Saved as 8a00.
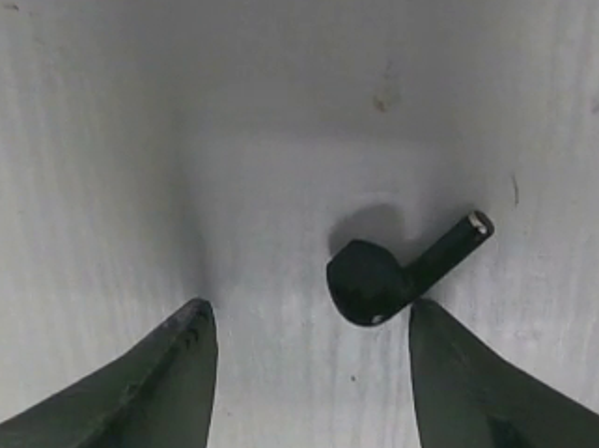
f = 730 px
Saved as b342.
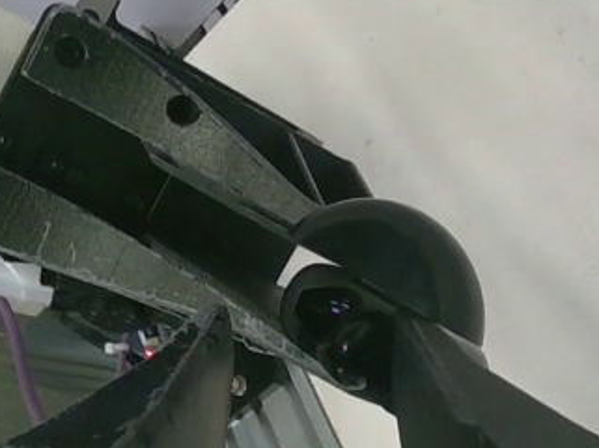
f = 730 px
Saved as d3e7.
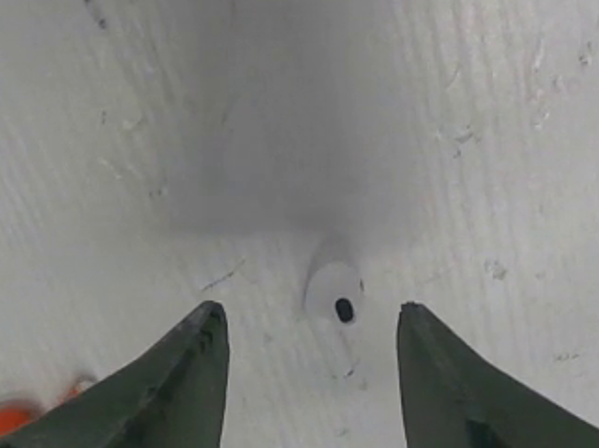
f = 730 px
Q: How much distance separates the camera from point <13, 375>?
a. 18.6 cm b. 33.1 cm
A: a. 18.6 cm
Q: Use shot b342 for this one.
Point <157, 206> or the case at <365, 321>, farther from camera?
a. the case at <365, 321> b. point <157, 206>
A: b. point <157, 206>
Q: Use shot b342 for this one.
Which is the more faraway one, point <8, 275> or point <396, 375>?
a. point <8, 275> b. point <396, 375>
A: a. point <8, 275>
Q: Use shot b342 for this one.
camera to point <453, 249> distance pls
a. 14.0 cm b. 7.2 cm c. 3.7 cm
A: a. 14.0 cm
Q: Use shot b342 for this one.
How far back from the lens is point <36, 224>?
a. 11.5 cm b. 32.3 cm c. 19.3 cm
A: c. 19.3 cm
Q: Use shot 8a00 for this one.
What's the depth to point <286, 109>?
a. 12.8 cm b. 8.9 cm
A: a. 12.8 cm
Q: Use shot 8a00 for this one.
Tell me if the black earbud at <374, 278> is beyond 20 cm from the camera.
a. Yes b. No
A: b. No
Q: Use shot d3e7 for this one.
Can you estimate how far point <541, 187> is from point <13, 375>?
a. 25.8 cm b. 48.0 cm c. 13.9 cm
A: c. 13.9 cm
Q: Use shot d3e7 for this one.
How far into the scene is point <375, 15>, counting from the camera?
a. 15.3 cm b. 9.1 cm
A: a. 15.3 cm
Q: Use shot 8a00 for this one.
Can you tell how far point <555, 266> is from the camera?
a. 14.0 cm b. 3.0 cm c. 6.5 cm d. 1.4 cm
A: a. 14.0 cm
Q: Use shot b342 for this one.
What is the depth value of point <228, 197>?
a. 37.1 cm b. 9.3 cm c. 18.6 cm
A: c. 18.6 cm
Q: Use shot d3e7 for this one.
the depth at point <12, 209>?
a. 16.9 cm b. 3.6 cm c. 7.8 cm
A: a. 16.9 cm
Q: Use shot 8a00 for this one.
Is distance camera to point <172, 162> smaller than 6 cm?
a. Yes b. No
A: b. No
